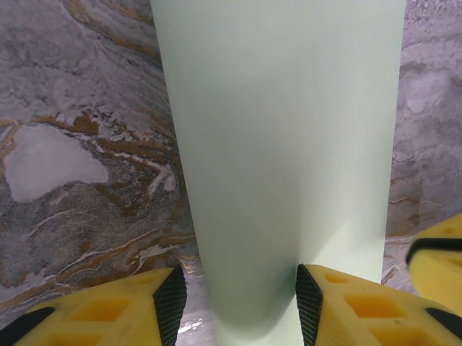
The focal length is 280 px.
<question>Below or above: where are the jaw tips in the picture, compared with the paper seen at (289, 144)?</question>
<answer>below</answer>
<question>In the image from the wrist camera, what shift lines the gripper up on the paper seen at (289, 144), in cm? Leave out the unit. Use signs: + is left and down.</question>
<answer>-1.6, -4.1</answer>
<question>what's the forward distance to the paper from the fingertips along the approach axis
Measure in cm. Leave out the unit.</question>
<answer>1.6</answer>
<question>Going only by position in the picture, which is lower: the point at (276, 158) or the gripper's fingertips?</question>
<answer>the gripper's fingertips</answer>
